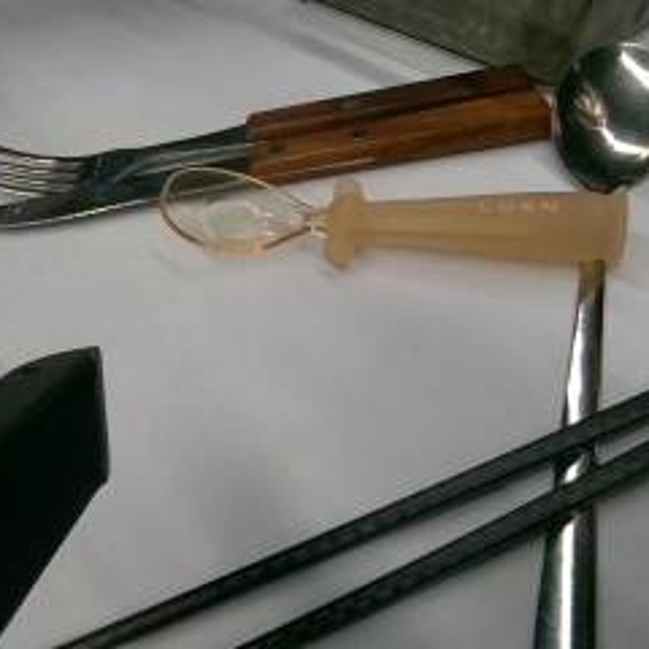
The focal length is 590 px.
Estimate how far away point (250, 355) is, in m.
0.15
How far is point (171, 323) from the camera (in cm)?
16.5
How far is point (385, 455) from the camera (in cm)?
13.2
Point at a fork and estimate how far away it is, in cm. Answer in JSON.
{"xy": [17, 171], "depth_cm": 22.1}
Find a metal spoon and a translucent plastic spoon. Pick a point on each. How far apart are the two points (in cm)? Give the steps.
Metal spoon: at (615, 101), depth: about 17.1 cm
Translucent plastic spoon: at (228, 209), depth: about 18.9 cm
Offset in the image plane: about 11.9 cm
Depth offset = 18.9 - 17.1 = 1.8 cm
Straight-line distance = sqrt(offset in the image plane^2 + depth offset^2) = sqrt(11.9^2 + 1.8^2) = 12.0 cm
